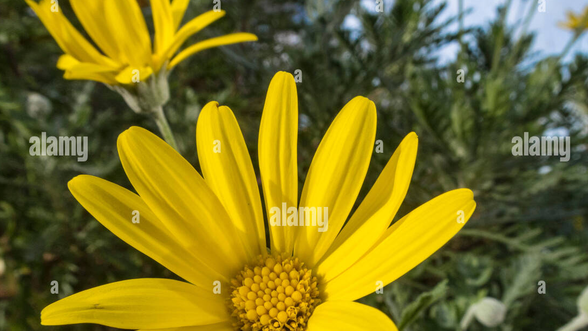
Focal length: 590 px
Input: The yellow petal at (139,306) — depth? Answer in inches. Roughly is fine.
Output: 4 inches
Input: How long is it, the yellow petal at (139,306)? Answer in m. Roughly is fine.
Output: 0.03 metres
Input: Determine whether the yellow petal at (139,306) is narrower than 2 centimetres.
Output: yep
